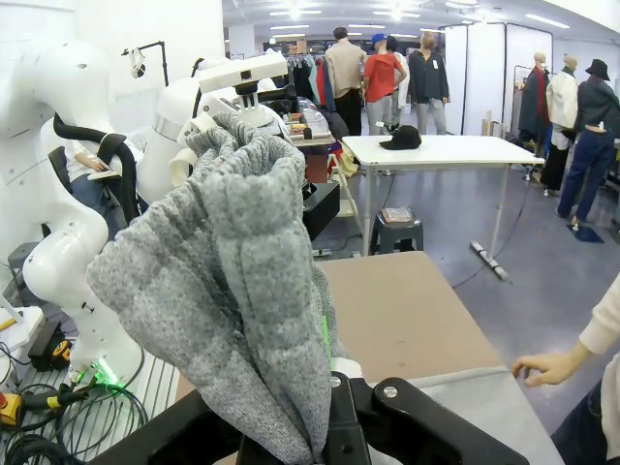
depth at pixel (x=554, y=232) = 2675 millimetres
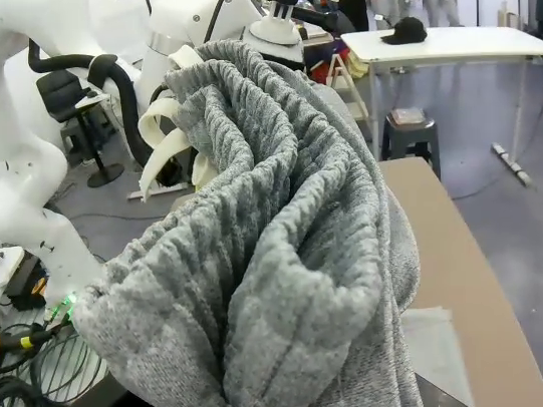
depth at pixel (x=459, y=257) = 536 millimetres
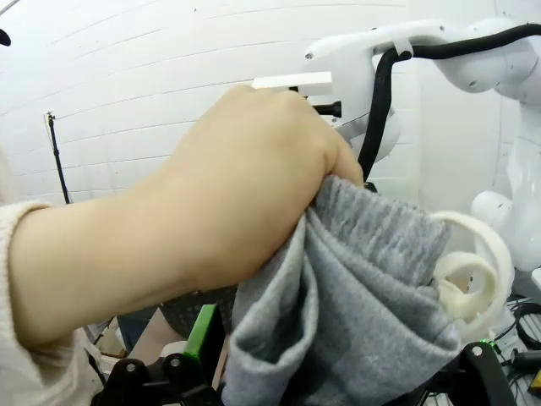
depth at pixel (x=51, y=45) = 1508 millimetres
